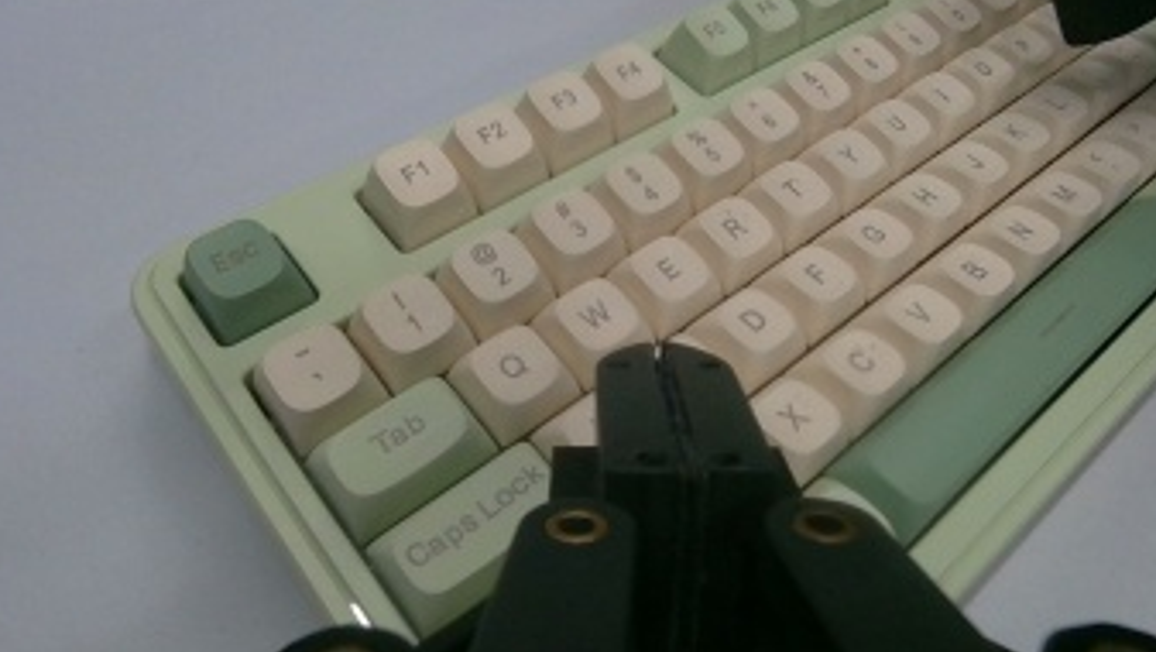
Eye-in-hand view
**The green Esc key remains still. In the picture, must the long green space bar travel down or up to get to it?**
up

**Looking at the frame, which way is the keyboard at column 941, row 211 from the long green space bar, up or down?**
up

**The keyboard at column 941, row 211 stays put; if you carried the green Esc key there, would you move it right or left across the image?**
right

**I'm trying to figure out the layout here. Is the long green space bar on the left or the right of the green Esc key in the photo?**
right

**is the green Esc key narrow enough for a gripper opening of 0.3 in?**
No

